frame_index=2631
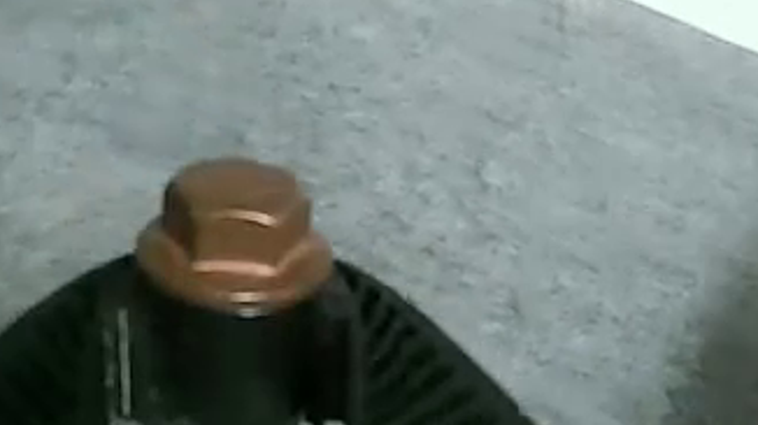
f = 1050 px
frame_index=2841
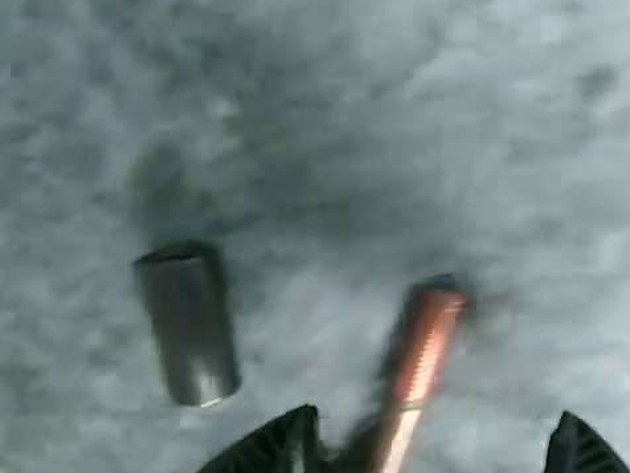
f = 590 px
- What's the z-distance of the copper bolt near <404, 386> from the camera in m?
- Roughly 0.14 m.
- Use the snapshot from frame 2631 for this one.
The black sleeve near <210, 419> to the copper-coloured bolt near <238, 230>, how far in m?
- Roughly 0.02 m.
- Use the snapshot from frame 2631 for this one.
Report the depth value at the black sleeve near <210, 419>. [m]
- Roughly 0.11 m.
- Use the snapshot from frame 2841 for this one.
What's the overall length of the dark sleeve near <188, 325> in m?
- Roughly 0.04 m.
